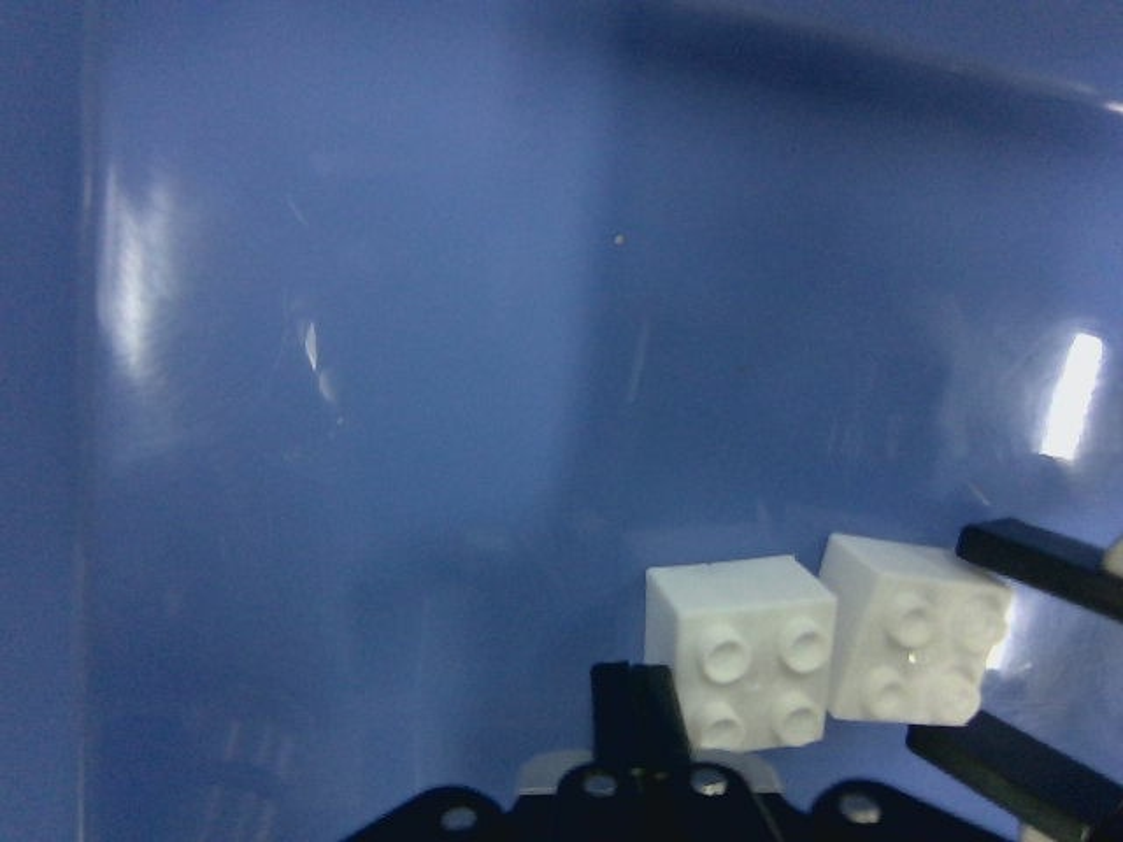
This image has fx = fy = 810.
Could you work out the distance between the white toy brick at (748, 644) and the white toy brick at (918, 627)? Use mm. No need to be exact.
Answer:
36 millimeters.
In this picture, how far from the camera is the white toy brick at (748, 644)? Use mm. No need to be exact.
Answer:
149 millimeters.
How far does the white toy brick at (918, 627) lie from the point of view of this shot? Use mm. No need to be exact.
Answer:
158 millimeters.
